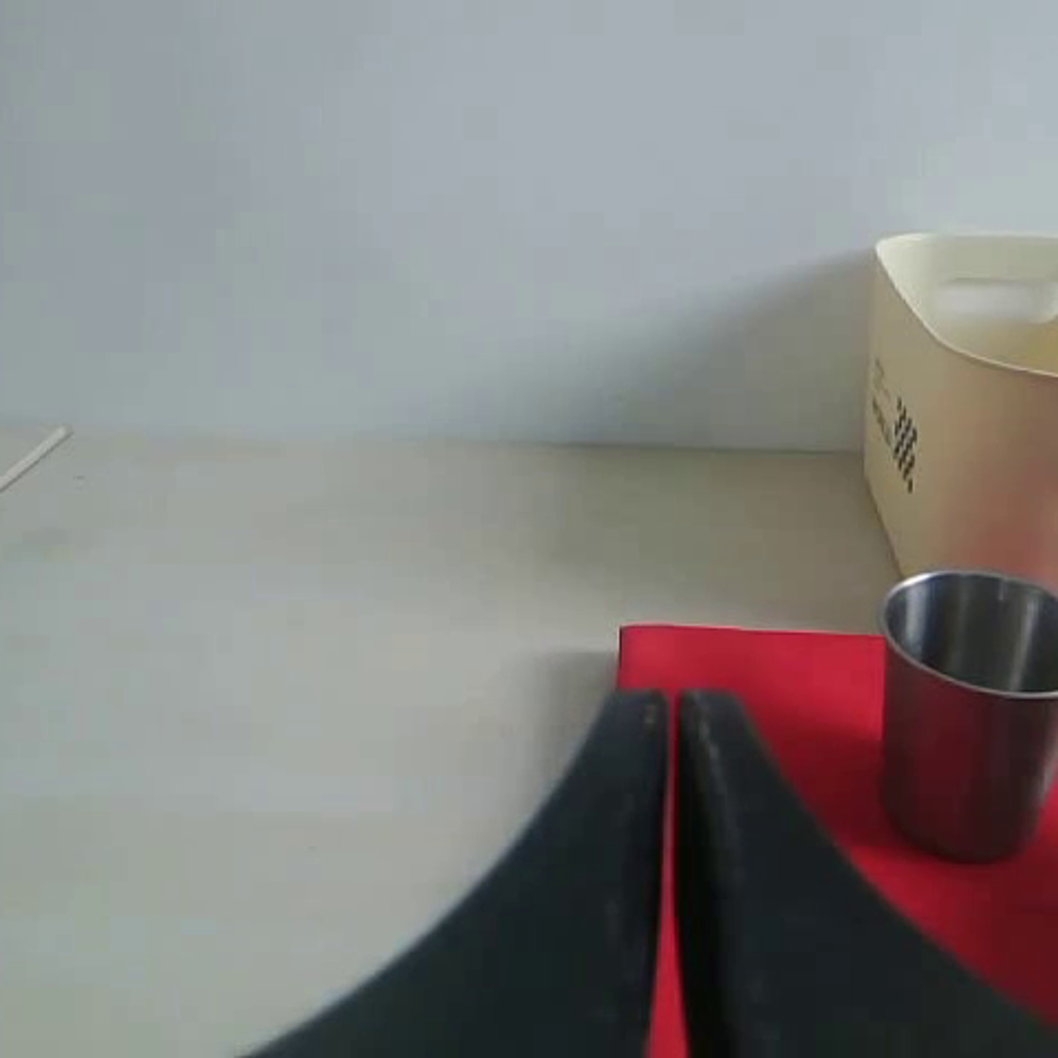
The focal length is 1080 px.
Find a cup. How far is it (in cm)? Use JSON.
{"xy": [995, 660], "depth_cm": 42.1}
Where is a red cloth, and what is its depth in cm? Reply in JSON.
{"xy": [1019, 915], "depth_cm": 36.4}
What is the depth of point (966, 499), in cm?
49.0
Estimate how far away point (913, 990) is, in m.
0.065
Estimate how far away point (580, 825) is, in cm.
8.6
